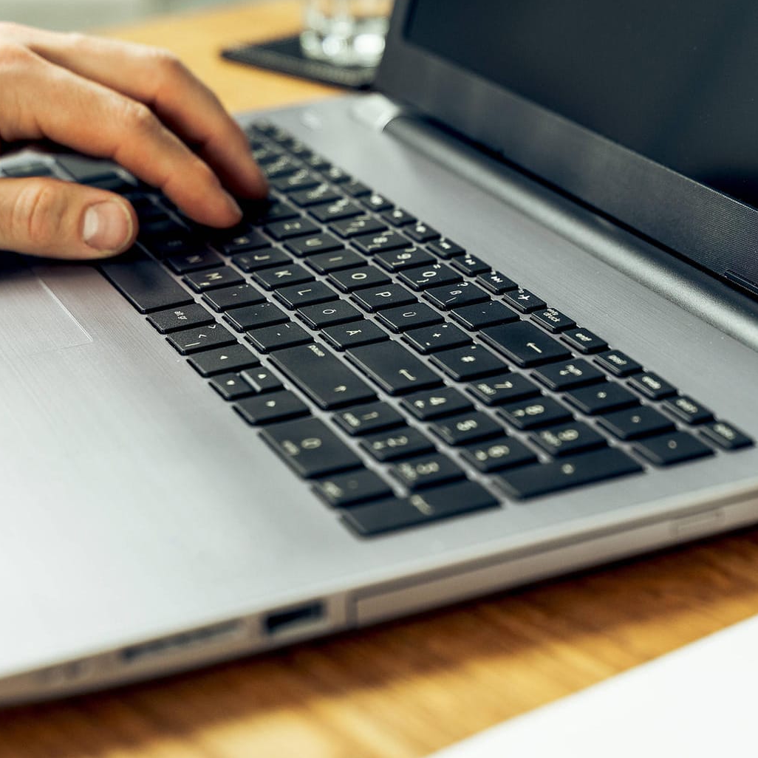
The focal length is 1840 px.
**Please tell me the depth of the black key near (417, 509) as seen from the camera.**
44.8 cm

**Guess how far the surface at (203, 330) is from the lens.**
54.1 cm

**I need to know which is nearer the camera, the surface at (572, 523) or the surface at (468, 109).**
the surface at (572, 523)

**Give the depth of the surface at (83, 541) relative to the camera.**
44.4 cm

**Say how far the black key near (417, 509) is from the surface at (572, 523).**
3.8 cm

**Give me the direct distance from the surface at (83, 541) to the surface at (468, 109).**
29.3 cm

